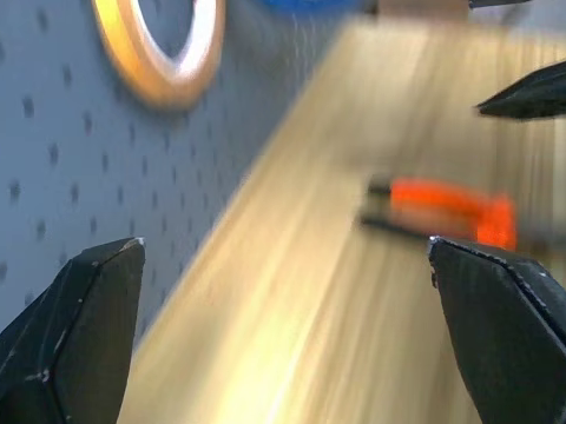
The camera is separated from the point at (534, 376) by 0.072 meters.
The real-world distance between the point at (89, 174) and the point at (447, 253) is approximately 0.182 meters.
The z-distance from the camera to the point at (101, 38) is 0.214 meters.
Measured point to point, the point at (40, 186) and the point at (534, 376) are 0.198 meters apart.
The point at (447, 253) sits 0.105 meters from the camera.
